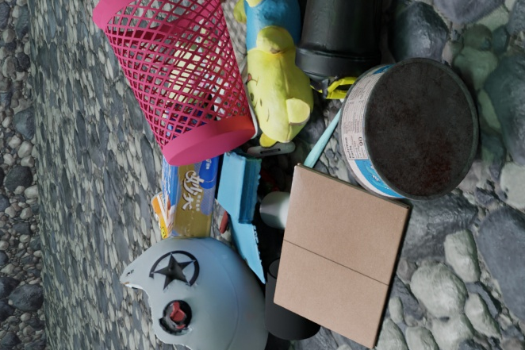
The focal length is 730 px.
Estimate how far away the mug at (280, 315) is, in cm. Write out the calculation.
Opposite edges: (270, 263), (315, 334)
Real size ≈ 11.7 cm
Size in the image = √((315 - 270)² + (334 - 263)²) = 84 px
Depth = focal length × real size / size in the image = 730 × 11.7 / 84 = 101.7 cm
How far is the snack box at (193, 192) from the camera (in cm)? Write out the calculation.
Opposite edges: (189, 164), (189, 237)
Real size ≈ 11.8 cm
Size in the image = 237 - 164 = 73 px
Depth = focal length × real size / size in the image = 730 × 11.8 / 73 = 118.0 cm
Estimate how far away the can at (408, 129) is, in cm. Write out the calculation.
Opposite edges: (409, 58), (409, 199)
Real size ≈ 13.1 cm
Size in the image = 199 - 58 = 141 px
Depth = focal length × real size / size in the image = 730 × 13.1 / 141 = 67.8 cm
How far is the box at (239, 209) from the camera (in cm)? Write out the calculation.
Opposite edges: (257, 158), (261, 283)
Real size ≈ 18.2 cm
Size in the image = √((261 - 257)² + (283 - 158)²) = 125 px
Depth = focal length × real size / size in the image = 730 × 18.2 / 125 = 106.3 cm
